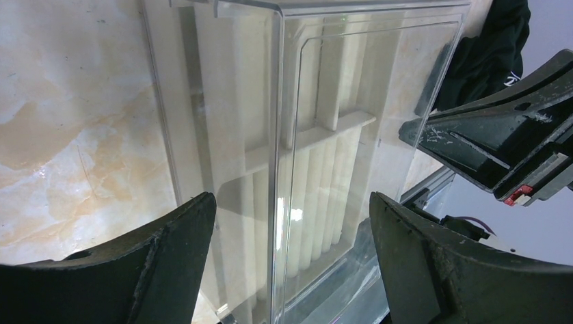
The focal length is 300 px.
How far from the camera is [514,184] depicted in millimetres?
205

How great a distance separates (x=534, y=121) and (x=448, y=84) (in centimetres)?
24.0

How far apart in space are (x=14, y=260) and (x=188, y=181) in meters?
0.095

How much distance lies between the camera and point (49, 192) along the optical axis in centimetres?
15.3

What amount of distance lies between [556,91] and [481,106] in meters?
0.043

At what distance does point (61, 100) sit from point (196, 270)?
10.3cm

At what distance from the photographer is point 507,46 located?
41.5 cm

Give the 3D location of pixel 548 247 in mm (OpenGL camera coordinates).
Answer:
(639, -210, -703)

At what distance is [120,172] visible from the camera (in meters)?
0.173

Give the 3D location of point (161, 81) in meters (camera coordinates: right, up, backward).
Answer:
(-0.069, 0.044, -0.162)

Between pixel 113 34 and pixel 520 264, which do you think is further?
pixel 113 34

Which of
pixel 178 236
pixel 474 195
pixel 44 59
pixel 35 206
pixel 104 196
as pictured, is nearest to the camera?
pixel 178 236

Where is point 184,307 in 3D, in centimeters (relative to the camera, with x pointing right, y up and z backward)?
(-3.7, -5.4, -10.9)

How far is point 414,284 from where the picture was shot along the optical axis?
0.094 metres

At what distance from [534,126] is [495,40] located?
0.310m

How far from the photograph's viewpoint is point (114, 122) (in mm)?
160

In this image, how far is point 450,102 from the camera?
42.5 cm

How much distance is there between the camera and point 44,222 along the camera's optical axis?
15.8 centimetres

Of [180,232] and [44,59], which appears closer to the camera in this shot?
[180,232]

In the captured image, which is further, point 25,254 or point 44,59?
point 25,254

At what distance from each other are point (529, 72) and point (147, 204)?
79.6 cm

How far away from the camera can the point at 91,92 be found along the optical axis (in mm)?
146

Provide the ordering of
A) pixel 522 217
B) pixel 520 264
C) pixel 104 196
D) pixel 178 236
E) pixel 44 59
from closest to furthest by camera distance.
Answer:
1. pixel 520 264
2. pixel 178 236
3. pixel 44 59
4. pixel 104 196
5. pixel 522 217
